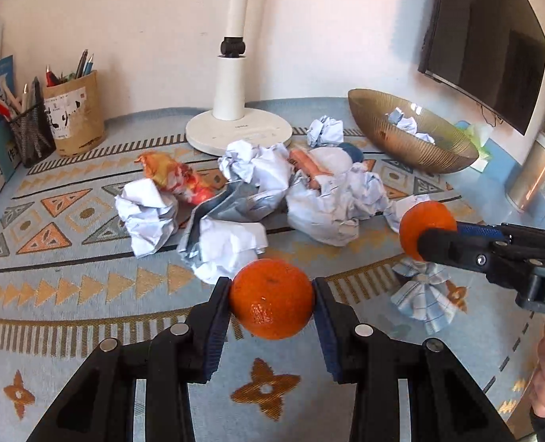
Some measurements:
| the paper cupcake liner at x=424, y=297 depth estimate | 167 mm. |
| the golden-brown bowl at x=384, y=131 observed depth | 300 mm. |
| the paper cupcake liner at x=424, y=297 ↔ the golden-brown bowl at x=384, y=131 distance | 234 mm. |
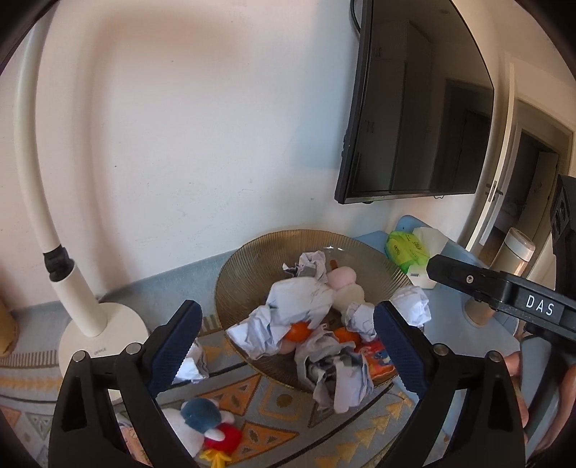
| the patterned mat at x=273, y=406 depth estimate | 191 mm. |
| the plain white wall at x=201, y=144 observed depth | 241 mm. |
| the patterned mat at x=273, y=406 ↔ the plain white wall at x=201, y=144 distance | 318 mm. |
